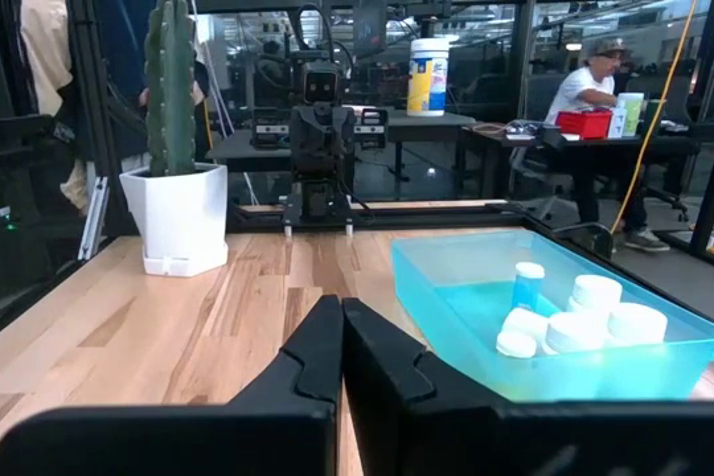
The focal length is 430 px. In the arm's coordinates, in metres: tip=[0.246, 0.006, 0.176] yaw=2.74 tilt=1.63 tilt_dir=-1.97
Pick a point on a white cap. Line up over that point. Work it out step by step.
White cap: at (516, 344)
Going straight down, the gripper lands: below the picture
Error right in the picture ≈ 0.142 m
Error up in the picture ≈ 0.183 m
Picture right, in the arm's axes = (cos(yaw), sin(yaw)) = (cos(2.74), sin(2.74)) = (-0.920, 0.391)
Picture up, in the arm's axes = (-sin(yaw), cos(yaw)) = (-0.391, -0.920)
Move = error right × picture right + error up × picture up = 0.142 × (-0.920, 0.391) + 0.183 × (-0.391, -0.920) = (-0.202, -0.113) m
New position = tip + move = (0.246, 0.006) + (-0.202, -0.113) = (0.044, -0.107) m
Distance to move = √((-0.202)² + (-0.113)²) = 0.231 m
Lined up before the move (within 0.02 m)? 0.231 ≥ 0.02, so no
